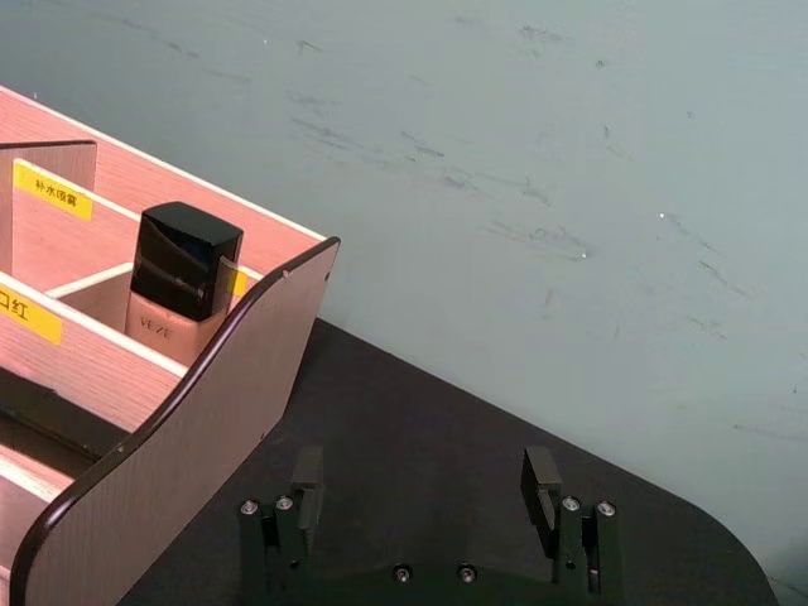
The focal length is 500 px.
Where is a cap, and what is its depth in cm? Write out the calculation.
Position in the image: (186, 255)
Endpoints: (176, 312), (195, 207)
Size in the image = √((195 - 176)² + (312 - 207)²) = 107 px
Physical size ≈ 4.9 cm
Distance = focal length × physical size / size in the image = 500 × 4.9 / 107 = 22.9 cm
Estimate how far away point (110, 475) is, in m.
0.158
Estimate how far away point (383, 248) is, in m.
0.450
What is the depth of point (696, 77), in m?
0.339
